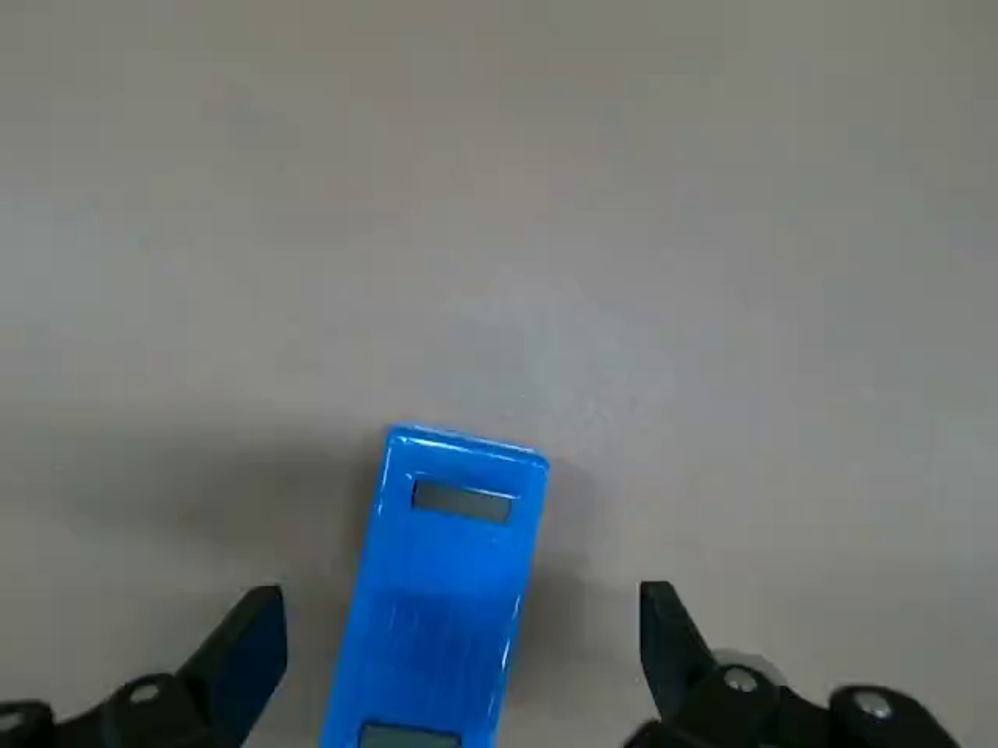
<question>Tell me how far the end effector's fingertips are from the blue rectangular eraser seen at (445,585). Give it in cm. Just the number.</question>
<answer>2.9</answer>
